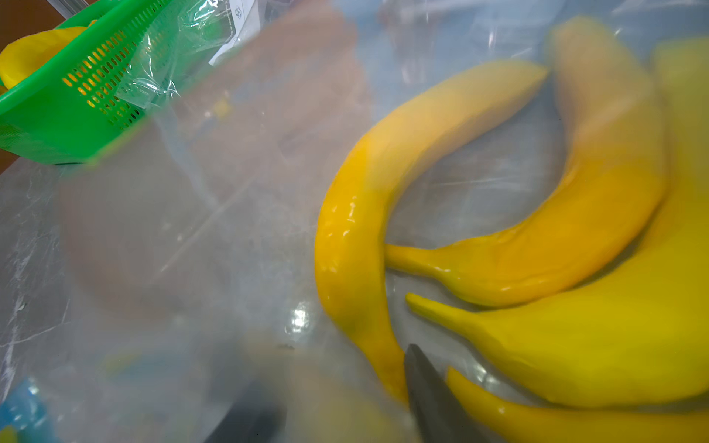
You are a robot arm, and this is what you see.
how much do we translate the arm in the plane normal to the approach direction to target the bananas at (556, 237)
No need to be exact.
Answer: Right: 8 cm / up: 4 cm.
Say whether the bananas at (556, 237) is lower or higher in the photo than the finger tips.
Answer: Higher.
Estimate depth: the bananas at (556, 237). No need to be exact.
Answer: Roughly 10 cm.
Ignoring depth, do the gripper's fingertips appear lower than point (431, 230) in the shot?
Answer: Yes.
